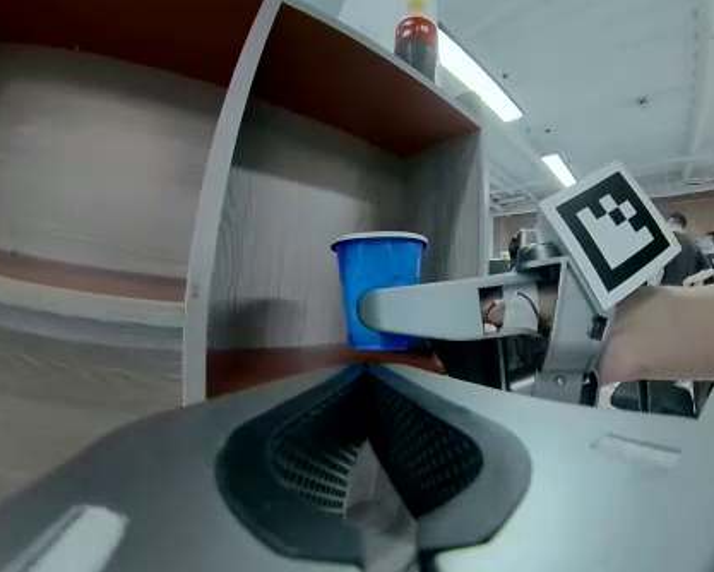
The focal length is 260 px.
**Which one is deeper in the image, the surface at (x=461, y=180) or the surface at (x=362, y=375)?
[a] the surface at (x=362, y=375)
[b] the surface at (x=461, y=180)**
b

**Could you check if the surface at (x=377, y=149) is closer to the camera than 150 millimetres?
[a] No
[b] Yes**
a

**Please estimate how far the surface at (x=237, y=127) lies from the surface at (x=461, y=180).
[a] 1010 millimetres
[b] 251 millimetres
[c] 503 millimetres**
b

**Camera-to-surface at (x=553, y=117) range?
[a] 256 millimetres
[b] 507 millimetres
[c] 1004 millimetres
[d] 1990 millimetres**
d

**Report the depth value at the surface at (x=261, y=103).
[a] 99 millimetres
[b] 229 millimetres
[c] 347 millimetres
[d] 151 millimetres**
b

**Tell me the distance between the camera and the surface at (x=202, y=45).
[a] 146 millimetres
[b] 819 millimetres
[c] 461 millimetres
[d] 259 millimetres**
a

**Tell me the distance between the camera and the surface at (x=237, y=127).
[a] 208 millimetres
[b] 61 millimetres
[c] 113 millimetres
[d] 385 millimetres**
c

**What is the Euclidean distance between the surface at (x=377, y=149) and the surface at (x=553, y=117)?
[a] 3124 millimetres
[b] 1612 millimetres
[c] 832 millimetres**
a

